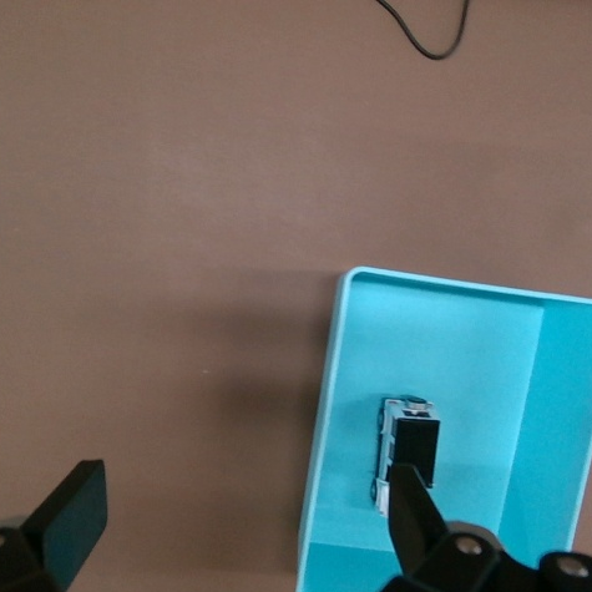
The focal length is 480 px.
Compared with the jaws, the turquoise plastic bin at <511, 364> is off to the right.
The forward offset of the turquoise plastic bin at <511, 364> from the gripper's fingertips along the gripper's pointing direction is 34.3 cm.
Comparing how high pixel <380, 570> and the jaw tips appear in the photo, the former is lower.
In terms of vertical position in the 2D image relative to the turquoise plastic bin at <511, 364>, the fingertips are further down.
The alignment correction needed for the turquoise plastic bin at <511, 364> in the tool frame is 25.7 cm right and 4.8 cm down.
